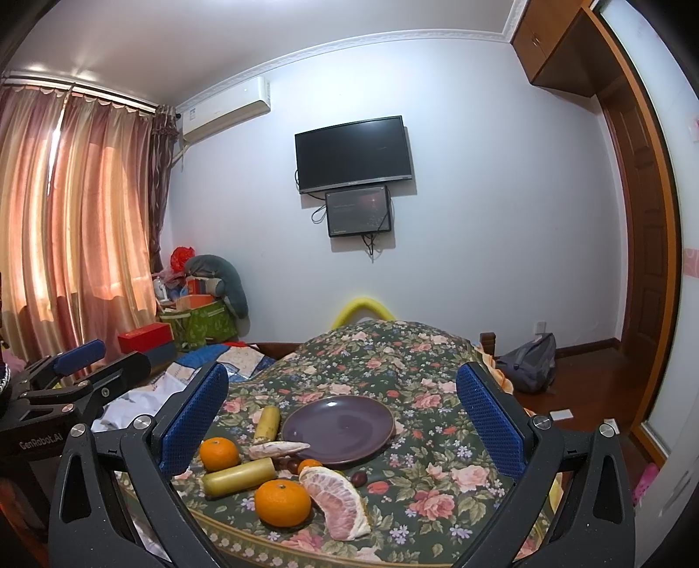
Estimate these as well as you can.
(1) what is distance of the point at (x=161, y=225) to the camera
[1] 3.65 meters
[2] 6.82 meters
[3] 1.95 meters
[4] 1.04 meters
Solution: 3
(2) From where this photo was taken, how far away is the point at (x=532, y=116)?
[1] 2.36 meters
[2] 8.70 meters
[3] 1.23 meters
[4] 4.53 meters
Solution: 3
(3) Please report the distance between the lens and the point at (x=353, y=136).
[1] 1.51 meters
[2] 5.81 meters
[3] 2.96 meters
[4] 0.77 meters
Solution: 1
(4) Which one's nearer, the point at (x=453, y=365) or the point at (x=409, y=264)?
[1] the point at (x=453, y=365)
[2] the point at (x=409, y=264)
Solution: 1
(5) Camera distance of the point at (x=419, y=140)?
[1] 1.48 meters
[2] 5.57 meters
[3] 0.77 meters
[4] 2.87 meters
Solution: 1
